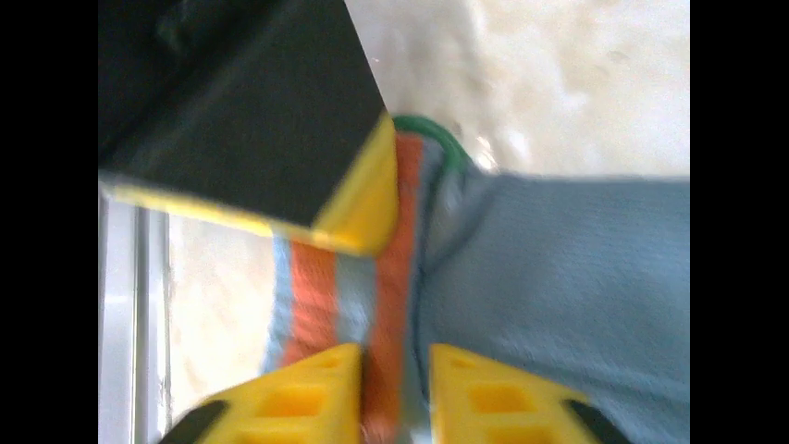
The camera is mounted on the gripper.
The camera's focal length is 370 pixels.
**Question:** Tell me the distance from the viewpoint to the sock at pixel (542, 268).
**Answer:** ~10.3cm

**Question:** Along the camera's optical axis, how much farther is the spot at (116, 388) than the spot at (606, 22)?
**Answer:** ~3.9cm

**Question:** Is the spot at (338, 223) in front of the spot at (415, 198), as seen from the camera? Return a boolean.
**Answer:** True

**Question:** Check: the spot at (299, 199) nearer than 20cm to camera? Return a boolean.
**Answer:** True

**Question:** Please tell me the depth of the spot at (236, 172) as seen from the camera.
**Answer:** ~6.5cm

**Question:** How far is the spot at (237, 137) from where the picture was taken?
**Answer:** ~6.4cm

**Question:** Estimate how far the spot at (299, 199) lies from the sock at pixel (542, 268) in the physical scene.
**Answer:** ~7.0cm

